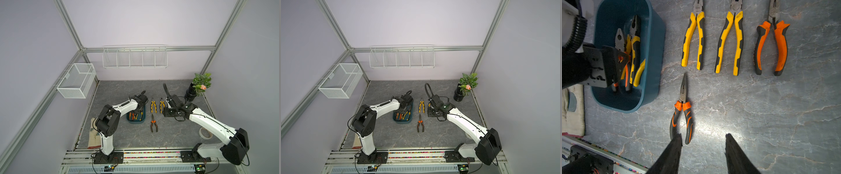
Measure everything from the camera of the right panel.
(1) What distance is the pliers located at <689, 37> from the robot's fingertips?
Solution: approx. 0.212 m
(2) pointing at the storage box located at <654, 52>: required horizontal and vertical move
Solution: 0.111 m to the left, 0.049 m up
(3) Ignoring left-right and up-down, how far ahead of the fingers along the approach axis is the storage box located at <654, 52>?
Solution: approx. 0.166 m
